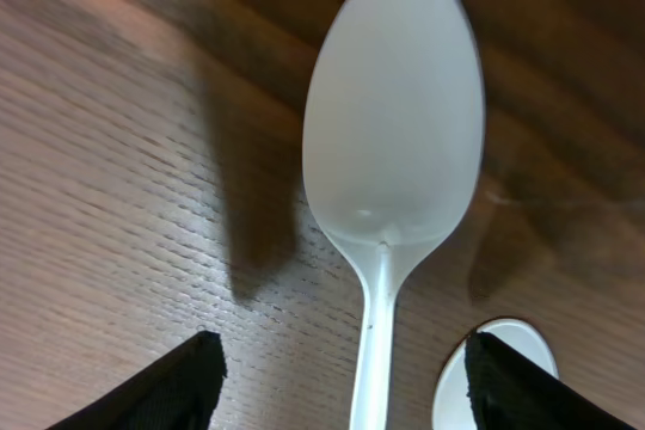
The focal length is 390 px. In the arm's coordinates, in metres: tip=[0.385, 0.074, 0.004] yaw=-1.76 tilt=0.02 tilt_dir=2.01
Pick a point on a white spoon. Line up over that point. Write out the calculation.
White spoon: at (393, 111)
Where the gripper would land: (337, 309)
Offset right in the picture ≈ 0.012 m
Offset up in the picture ≈ 0.055 m
Picture right, in the arm's axes = (cos(yaw), sin(yaw)) = (cos(-1.76), sin(-1.76)) = (-0.188, -0.982)
Picture up, in the arm's axes = (-sin(yaw), cos(yaw)) = (0.982, -0.188)
Move = offset right · picture right + offset up · picture up = 0.012 · (-0.188, -0.982) + 0.055 · (0.982, -0.188) = (0.052, -0.022) m
Target = tip + move = (0.385, 0.074) + (0.052, -0.022) = (0.437, 0.052) m
Length of the move = √(0.052² + (-0.022)²) = 0.056 m
Lined up to begin with (within 0.02 m)? 0.056 ≥ 0.02, so no
